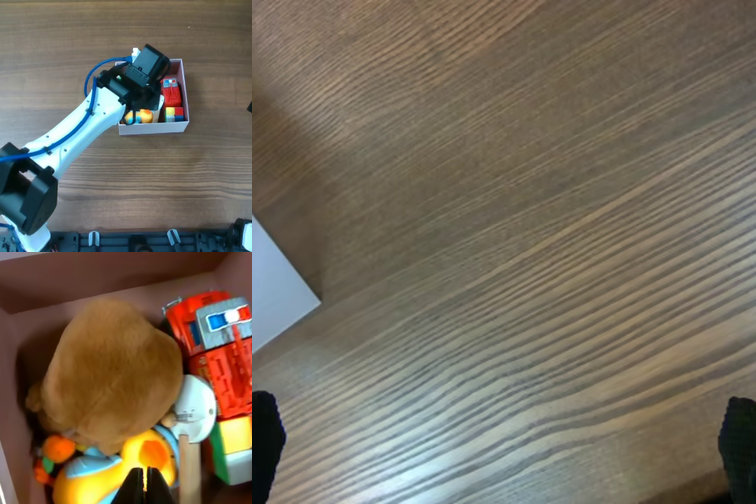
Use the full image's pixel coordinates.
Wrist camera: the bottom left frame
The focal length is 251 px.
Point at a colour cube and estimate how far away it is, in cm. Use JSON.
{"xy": [247, 448], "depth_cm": 18.0}
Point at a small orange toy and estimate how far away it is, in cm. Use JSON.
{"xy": [55, 448], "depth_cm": 17.5}
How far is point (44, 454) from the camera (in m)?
0.18
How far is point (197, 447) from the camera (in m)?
0.18
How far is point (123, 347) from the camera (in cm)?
15.0
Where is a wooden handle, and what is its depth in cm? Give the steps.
Location: (189, 480)
Edge pixels: (179, 478), (200, 478)
Apparent size = 200 - 179 = 21 px
True size ≈ 1.5 cm
Distance from the camera = focal length × true size / apparent size = 251 × 1.5 / 21 = 17.9 cm
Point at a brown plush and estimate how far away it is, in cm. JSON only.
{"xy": [112, 376], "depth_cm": 15.2}
